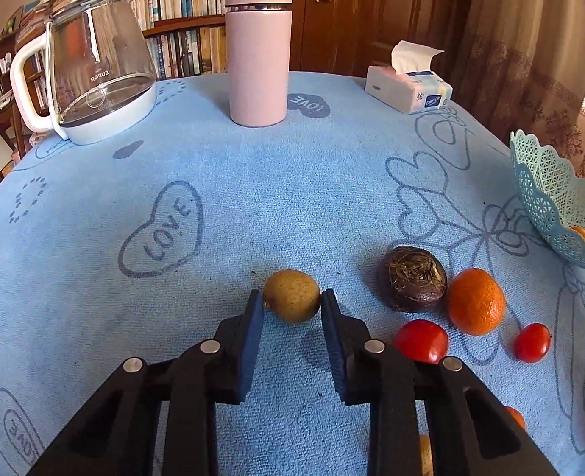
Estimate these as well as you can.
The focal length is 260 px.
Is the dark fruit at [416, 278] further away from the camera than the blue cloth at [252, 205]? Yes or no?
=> No.
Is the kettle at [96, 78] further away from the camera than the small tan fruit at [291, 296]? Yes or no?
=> Yes.
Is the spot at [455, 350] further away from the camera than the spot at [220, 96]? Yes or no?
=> No.
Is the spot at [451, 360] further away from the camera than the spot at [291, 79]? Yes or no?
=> No.
